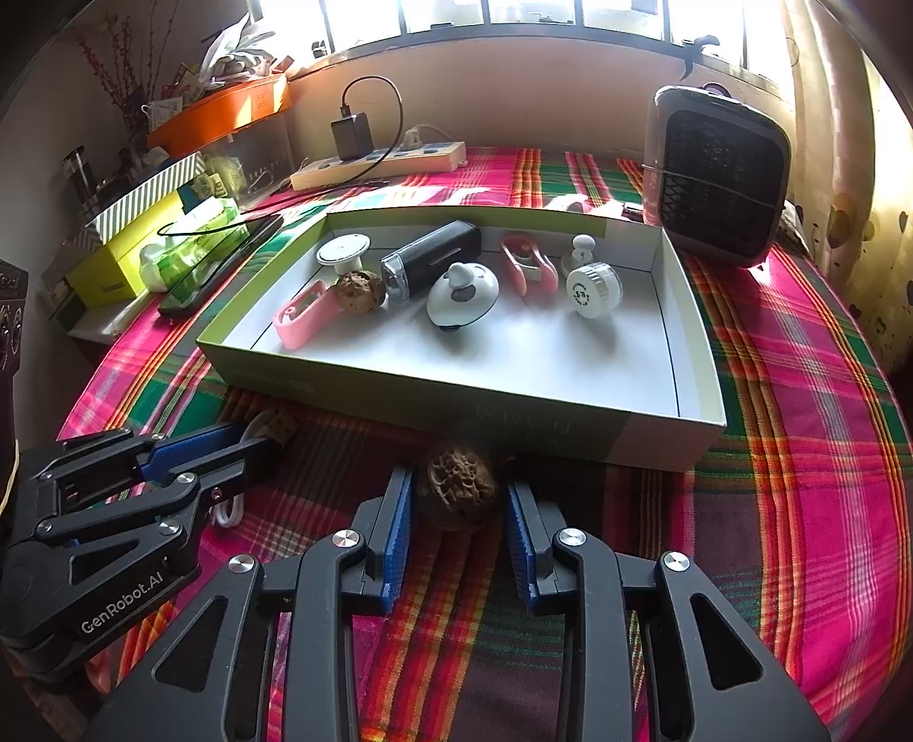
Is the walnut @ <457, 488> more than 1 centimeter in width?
Yep.
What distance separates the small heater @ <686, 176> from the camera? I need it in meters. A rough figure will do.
Around 0.17 meters.
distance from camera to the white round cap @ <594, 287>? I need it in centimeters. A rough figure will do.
Roughly 16 centimeters from the viewpoint.
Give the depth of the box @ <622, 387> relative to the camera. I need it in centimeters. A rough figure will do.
14 centimeters.
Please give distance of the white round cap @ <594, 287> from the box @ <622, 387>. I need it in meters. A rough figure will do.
Somewhere around 0.05 meters.
